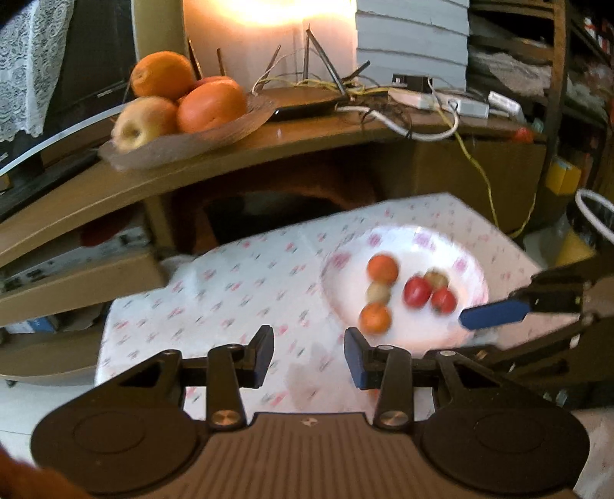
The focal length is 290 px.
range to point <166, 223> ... 13 inches
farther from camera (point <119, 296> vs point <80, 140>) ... point <80, 140>
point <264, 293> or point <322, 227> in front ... point <264, 293>
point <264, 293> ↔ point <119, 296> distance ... 8 inches
